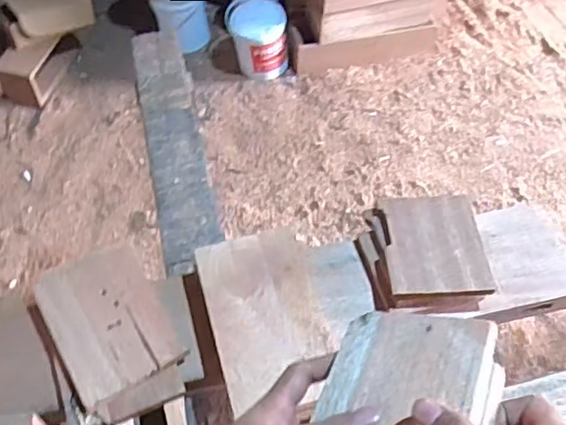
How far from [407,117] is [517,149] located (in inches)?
13.48

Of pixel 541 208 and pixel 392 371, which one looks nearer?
pixel 392 371

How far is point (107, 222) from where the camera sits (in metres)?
1.696

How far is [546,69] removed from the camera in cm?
199.5

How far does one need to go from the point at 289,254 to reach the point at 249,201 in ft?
3.534

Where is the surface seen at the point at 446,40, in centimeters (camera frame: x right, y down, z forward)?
(56.3, -59.1, 204.1)

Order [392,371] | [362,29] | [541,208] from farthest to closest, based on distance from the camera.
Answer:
1. [362,29]
2. [541,208]
3. [392,371]

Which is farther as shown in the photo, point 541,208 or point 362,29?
point 362,29

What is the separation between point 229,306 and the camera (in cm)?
60.9

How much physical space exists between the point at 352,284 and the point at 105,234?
45.82 inches

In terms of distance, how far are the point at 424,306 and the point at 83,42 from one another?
171.7 cm

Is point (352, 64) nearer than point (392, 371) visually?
No

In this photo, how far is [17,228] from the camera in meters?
1.666

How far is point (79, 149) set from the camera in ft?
5.988

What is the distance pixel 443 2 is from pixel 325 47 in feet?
1.673

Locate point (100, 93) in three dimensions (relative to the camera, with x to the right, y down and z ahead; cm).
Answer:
(-59.3, -38.6, 192.8)

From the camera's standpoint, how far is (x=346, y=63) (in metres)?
1.944

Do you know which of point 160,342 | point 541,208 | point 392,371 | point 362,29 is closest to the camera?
point 392,371

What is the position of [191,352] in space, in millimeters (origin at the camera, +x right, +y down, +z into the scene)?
(-94, 145, 612)

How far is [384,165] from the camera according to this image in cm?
177.1

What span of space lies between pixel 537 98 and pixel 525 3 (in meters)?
0.469

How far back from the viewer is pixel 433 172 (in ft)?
5.767

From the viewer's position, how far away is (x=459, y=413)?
36.4cm
